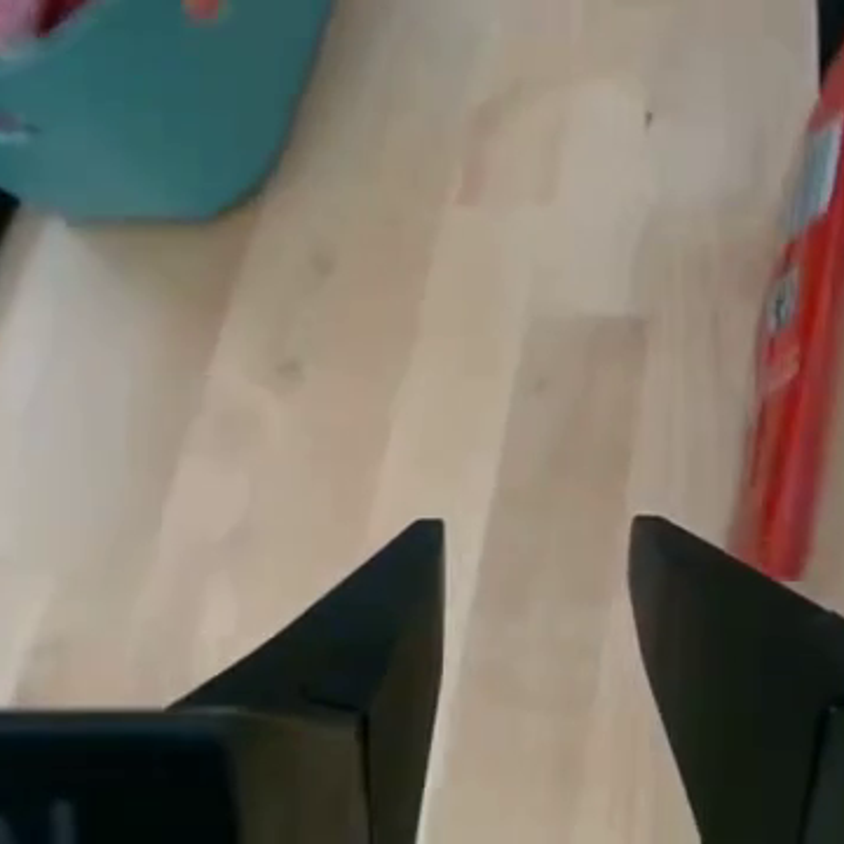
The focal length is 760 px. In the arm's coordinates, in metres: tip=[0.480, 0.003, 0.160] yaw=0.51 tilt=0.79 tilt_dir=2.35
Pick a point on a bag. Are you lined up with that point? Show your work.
Bag: at (814, 305)
Spot straight below the gripper: (629, 673)
Error right in the image ≈ 0.057 m
Error up in the image ≈ 0.069 m
Image right, in the arm's axes = (cos(yaw), sin(yaw)) = (cos(0.51), sin(0.51)) = (0.873, 0.488)
Image up, in the arm's axes = (-sin(yaw), cos(yaw)) = (-0.488, 0.873)
Move = error right × image right + error up × image up = 0.057 × (0.873, 0.488) + 0.069 × (-0.488, 0.873) = (0.016, 0.088) m
New position = tip + move = (0.480, 0.003) + (0.016, 0.088) = (0.496, 0.091) m
Length of the move = √(0.016² + 0.088²) = 0.089 m
Lined up (within 0.02 m)? 0.089 ≥ 0.02, so no
